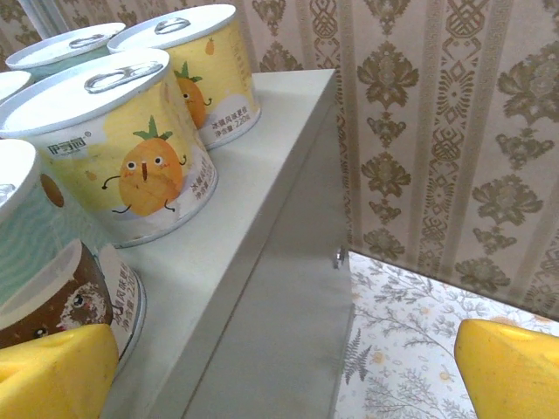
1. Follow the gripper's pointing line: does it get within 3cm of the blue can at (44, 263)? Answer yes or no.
No.
